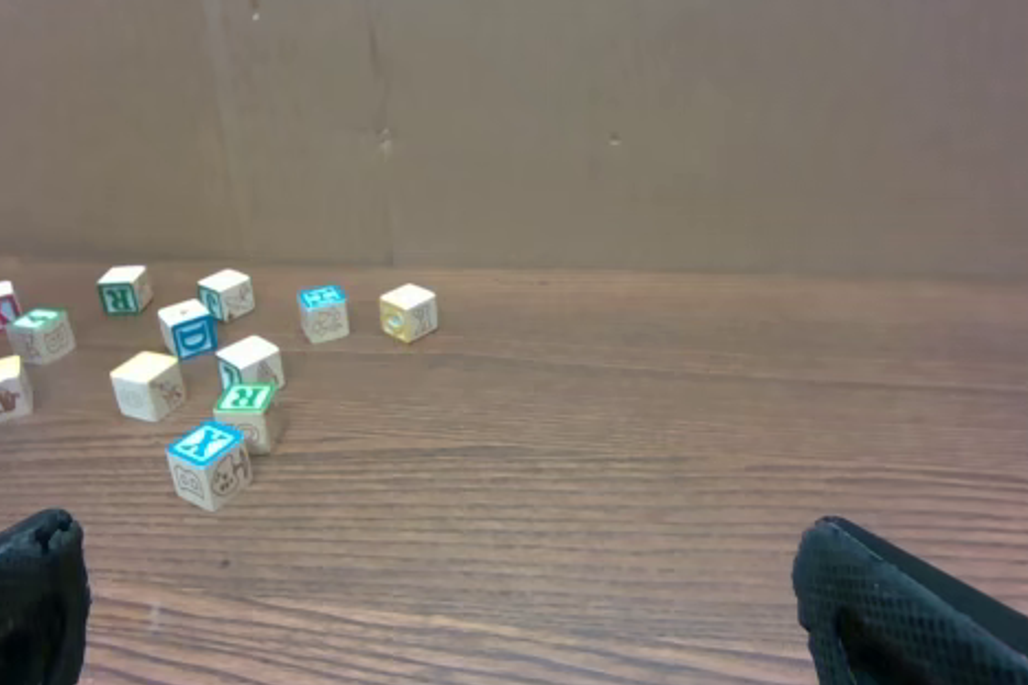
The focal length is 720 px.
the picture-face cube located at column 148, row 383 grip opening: 4.0 cm
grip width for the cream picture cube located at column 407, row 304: 4.0 cm
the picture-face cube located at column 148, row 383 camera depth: 43.3 cm
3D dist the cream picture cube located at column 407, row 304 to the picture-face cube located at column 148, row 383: 17.9 cm
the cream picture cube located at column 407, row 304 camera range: 51.5 cm
